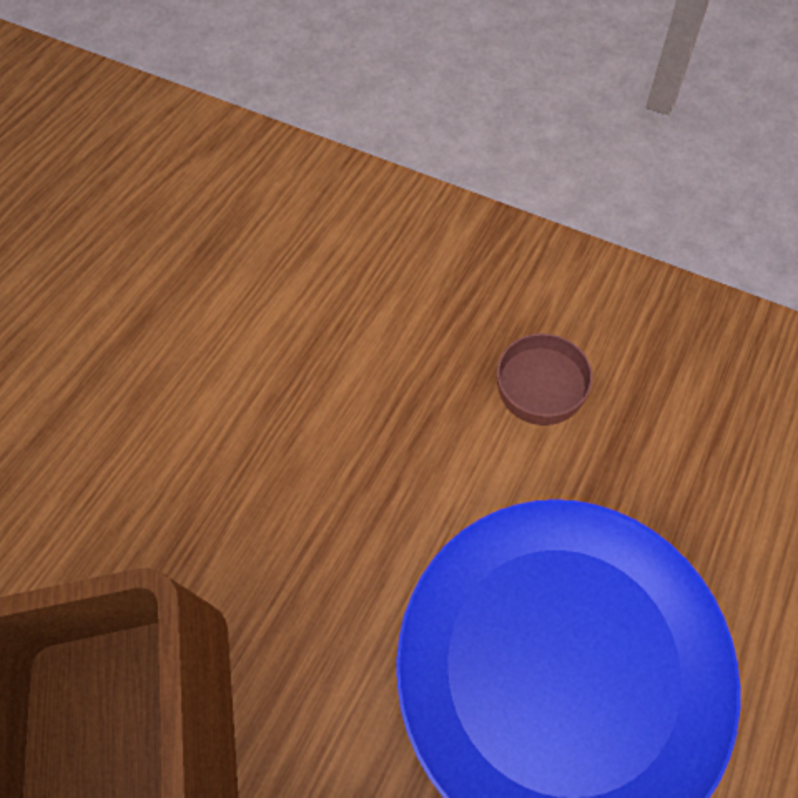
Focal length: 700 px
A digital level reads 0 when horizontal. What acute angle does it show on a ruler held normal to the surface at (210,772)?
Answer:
Roughly 0 degrees.
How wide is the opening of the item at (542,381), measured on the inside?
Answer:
Roughly 2in.
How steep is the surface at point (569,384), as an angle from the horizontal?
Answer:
Roughly 0 degrees.
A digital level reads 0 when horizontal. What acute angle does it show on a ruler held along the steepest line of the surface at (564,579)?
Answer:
Roughly 0 degrees.
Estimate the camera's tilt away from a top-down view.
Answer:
Roughly 28 degrees.
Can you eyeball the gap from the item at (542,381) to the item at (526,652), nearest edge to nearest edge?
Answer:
Roughly 2in.
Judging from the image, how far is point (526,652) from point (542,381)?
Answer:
Roughly 6in.
